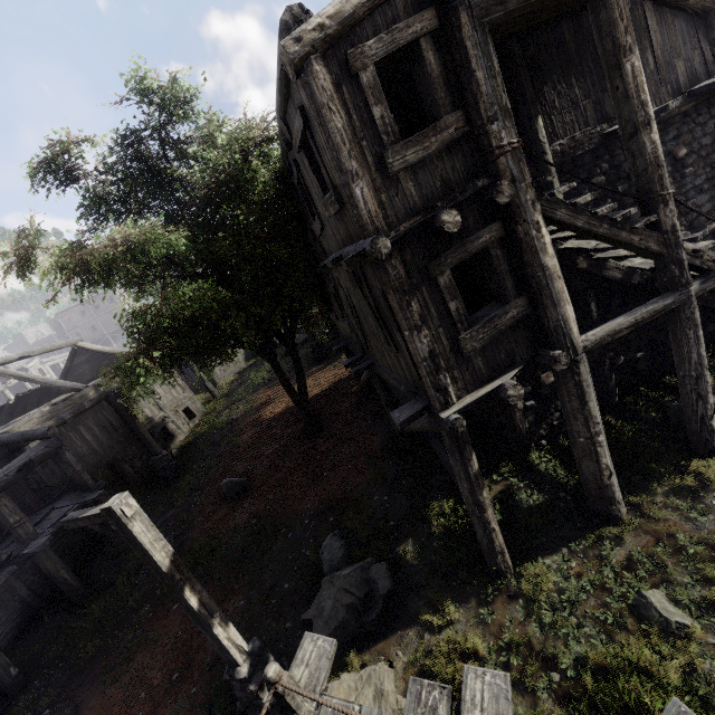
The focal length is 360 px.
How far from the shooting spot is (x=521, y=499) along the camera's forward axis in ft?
25.6

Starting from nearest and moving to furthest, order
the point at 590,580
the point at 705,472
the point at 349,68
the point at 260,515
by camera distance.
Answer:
the point at 349,68 < the point at 590,580 < the point at 705,472 < the point at 260,515

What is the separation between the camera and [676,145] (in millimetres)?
8102

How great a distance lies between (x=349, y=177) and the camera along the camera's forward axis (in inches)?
191

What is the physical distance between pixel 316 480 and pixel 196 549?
422 centimetres

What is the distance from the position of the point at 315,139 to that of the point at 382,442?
8.70 metres

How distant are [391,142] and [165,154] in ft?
26.4

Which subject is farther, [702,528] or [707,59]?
[707,59]

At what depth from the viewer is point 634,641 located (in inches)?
195

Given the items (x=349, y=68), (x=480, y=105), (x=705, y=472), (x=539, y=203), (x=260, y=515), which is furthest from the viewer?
(x=260, y=515)

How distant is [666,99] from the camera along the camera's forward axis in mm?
7844

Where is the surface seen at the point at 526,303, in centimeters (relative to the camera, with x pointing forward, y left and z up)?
(569, -269, 86)

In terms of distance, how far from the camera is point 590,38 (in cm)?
721

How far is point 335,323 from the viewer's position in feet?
46.4

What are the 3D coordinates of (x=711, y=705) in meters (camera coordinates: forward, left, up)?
(4.30, -4.26, -4.19)

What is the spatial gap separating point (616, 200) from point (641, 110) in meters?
3.10

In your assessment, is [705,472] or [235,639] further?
[705,472]

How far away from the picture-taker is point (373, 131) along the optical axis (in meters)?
4.87

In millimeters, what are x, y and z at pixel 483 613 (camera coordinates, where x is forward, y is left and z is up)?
(6203, -2181, -4449)

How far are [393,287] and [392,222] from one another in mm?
907

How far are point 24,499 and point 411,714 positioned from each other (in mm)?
15726

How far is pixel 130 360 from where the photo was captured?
823 centimetres

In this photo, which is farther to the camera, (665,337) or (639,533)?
(665,337)
